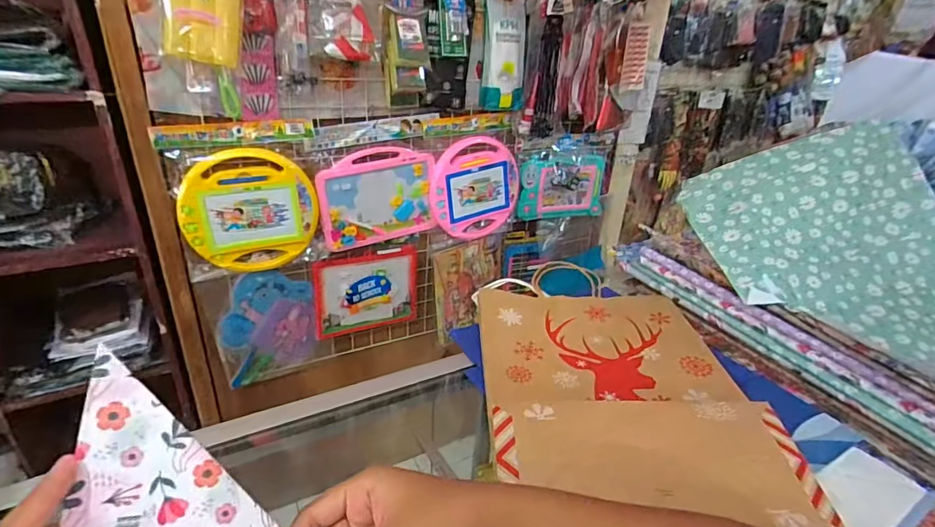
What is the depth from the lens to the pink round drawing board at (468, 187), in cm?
131.2
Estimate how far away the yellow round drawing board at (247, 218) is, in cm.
107.7
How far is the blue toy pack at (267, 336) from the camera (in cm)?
123.3
